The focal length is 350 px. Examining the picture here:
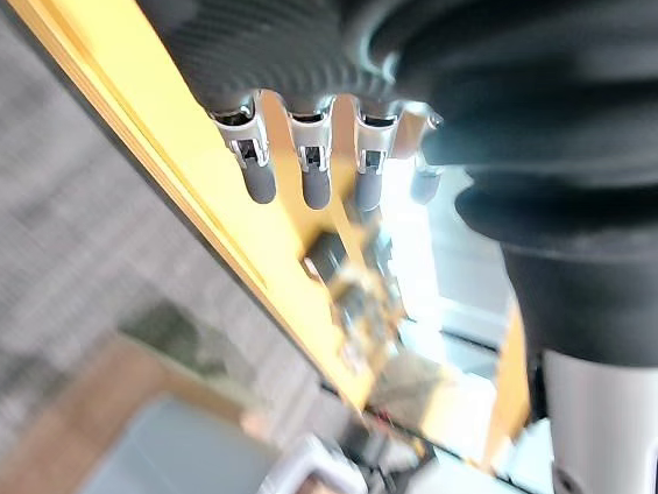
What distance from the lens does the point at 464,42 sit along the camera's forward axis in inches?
2.41

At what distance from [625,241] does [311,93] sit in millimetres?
81

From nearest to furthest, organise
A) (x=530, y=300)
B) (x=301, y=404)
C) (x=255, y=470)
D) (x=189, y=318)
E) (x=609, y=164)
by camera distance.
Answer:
(x=609, y=164), (x=530, y=300), (x=255, y=470), (x=189, y=318), (x=301, y=404)

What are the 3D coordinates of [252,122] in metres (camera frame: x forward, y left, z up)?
(0.140, 0.029, 0.047)

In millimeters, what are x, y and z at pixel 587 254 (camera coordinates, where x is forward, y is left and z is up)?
(64, -49, -1)

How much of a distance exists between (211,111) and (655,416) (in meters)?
0.163

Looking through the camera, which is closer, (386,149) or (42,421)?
(386,149)

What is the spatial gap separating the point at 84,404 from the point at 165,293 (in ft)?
0.770

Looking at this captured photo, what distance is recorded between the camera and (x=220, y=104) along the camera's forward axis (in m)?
0.110

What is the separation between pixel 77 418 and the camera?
2.066 feet

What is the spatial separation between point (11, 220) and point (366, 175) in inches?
23.45

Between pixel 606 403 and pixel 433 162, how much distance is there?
87 mm

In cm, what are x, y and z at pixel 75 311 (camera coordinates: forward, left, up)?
(62.6, 43.0, -11.2)

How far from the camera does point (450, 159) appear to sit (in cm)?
7.8

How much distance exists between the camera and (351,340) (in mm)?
1033

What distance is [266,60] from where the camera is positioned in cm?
9.0

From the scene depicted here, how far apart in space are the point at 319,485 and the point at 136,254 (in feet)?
1.697

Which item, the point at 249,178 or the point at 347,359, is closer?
the point at 249,178

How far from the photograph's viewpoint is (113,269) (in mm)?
663

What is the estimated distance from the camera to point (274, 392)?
1.132m

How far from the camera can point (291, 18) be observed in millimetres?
75

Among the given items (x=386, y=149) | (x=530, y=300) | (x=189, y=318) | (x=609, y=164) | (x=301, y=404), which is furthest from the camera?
(x=301, y=404)

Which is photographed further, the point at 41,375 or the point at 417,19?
the point at 41,375
